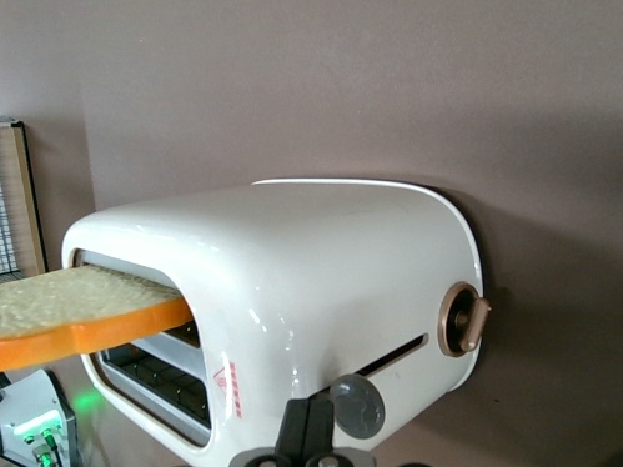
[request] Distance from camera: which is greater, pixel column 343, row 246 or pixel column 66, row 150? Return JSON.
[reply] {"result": "pixel column 66, row 150"}
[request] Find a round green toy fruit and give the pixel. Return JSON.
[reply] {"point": null}
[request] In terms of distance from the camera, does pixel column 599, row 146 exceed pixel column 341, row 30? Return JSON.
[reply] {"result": false}
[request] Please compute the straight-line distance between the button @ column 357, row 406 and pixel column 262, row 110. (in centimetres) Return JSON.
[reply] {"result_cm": 28.4}
